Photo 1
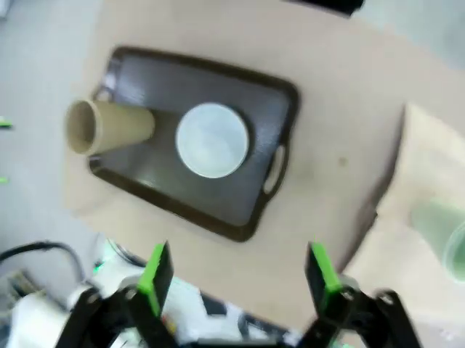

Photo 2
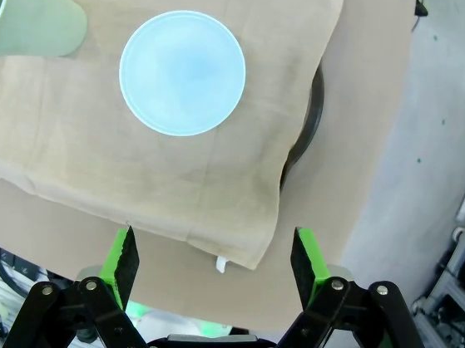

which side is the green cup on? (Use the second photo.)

left

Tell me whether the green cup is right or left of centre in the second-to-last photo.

right

